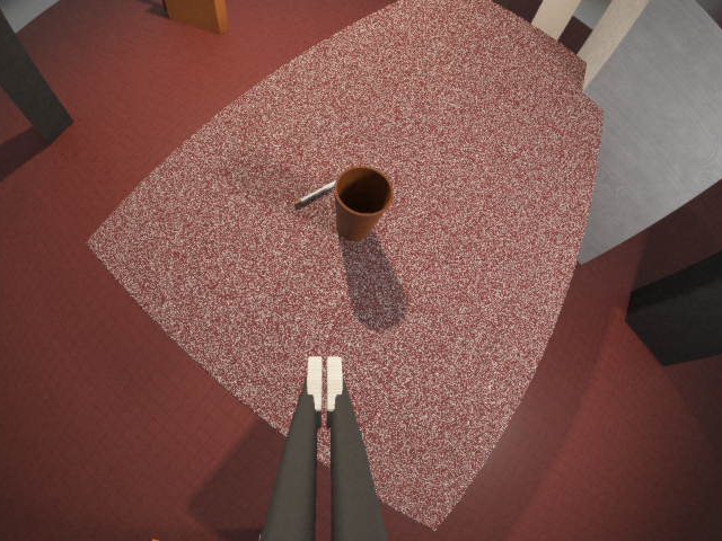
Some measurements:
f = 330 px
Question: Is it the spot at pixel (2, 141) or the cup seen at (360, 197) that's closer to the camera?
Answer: cup seen at (360, 197)

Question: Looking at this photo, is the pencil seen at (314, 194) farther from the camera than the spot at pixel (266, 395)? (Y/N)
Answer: Y

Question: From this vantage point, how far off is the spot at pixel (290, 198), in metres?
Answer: 0.48

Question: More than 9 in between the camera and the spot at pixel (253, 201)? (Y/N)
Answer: Y

